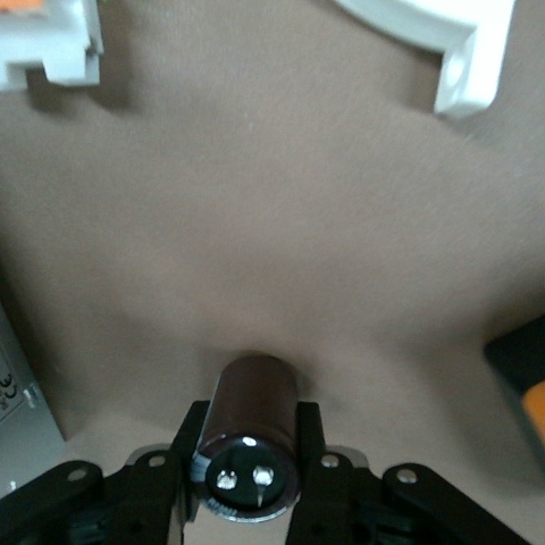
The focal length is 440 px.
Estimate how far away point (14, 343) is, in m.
0.151
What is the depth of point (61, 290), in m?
0.149
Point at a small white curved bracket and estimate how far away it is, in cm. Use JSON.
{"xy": [463, 28], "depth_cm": 10.7}
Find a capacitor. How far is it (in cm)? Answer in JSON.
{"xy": [244, 476], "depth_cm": 11.9}
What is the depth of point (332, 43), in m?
0.128
